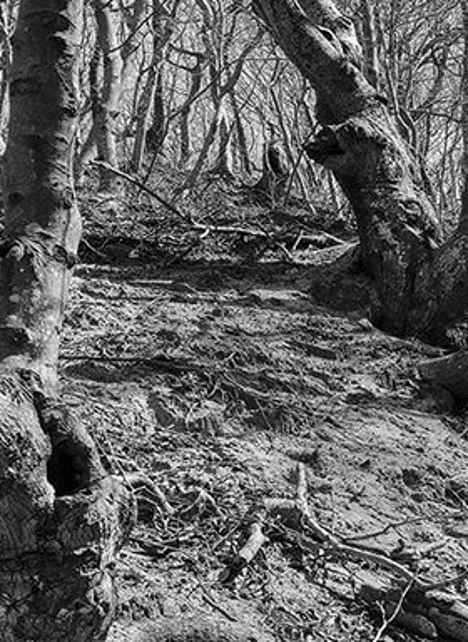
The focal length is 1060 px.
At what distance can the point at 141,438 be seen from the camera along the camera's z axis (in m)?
4.01

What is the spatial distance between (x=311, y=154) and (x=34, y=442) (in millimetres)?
3889

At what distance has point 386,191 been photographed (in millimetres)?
5669

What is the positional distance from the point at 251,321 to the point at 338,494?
5.08 ft

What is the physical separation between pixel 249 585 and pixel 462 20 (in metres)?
10.3

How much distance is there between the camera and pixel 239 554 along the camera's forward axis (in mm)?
3264

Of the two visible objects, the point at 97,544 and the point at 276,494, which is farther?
the point at 276,494

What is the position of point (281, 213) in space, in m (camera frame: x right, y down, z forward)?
(0.35, -0.78, 7.71)

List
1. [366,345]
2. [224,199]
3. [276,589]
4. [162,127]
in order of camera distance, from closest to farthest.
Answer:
[276,589] → [366,345] → [224,199] → [162,127]

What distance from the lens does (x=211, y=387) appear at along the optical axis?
4.47 m

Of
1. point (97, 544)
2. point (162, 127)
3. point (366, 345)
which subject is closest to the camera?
point (97, 544)

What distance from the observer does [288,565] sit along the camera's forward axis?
11.2ft

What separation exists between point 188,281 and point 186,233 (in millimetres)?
1091

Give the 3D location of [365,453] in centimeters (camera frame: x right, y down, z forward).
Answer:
(54, 55, 439)

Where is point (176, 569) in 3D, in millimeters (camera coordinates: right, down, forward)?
(-173, 745, 3185)

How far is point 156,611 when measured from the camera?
287 cm

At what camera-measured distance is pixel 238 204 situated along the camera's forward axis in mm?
9456

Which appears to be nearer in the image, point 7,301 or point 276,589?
point 7,301

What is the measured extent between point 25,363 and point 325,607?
1.44 metres

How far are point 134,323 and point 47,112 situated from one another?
2.61 meters

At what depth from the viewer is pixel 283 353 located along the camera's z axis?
508cm

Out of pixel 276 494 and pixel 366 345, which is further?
pixel 366 345

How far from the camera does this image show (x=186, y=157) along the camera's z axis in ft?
54.7
